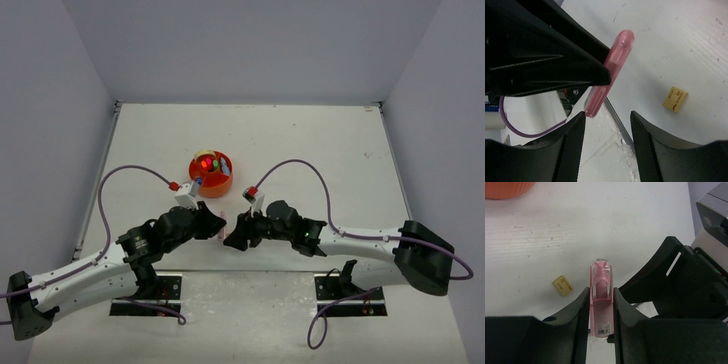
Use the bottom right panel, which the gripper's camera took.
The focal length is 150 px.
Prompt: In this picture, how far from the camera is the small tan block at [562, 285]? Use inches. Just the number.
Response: 10.2

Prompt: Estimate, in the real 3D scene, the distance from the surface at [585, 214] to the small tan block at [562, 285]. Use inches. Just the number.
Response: 6.0

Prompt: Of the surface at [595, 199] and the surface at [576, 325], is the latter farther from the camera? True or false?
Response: false

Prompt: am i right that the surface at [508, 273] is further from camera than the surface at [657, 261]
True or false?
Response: true

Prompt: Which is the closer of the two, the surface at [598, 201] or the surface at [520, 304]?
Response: surface at [520, 304]

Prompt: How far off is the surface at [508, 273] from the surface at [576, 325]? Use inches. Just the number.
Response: 7.7

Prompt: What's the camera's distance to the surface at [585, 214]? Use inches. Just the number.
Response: 12.0

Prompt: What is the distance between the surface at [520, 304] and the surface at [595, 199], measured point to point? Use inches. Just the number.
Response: 10.0

